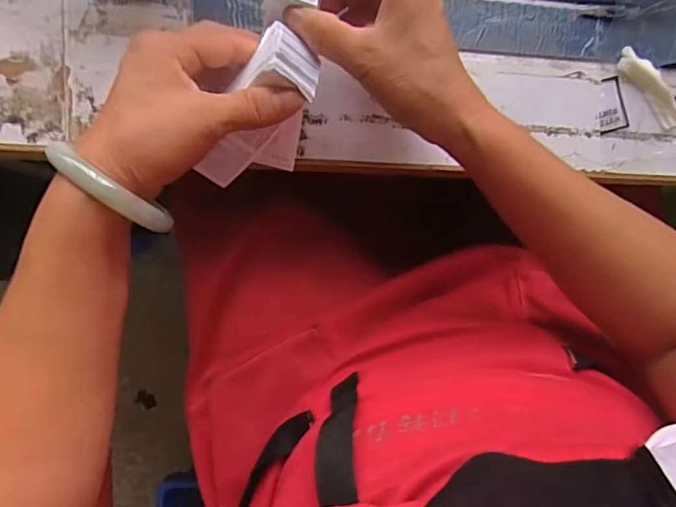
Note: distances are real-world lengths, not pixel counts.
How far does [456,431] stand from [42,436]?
0.749ft

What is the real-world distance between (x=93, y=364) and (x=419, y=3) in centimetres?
27.6

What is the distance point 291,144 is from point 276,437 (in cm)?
21.9

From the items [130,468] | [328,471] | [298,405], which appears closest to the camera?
[328,471]

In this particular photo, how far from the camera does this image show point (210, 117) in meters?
0.284

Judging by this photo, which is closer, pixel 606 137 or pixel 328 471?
pixel 328 471

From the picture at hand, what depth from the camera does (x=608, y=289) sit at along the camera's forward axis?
310 mm

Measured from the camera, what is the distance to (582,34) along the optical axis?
14.99 inches

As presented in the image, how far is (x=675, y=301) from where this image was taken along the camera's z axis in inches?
10.89

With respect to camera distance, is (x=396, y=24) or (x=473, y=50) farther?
(x=473, y=50)

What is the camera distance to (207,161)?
35.5 centimetres

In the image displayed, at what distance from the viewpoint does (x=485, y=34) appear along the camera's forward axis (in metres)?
0.381

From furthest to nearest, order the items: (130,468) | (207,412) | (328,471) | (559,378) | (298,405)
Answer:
(130,468) → (207,412) → (298,405) → (559,378) → (328,471)

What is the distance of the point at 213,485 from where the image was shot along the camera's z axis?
0.414 metres

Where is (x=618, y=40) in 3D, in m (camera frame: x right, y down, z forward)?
(0.227, -0.171, 0.379)

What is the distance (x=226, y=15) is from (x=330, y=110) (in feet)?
0.319

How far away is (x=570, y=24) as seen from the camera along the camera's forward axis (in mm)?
381

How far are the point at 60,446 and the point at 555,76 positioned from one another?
42.3 cm

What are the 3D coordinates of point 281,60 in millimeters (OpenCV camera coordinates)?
(-30, -108, 294)

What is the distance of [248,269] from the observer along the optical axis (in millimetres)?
411

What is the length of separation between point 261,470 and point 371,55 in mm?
302

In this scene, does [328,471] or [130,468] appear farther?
[130,468]

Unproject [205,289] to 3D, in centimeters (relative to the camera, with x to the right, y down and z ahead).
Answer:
(-10.7, 3.2, 42.0)
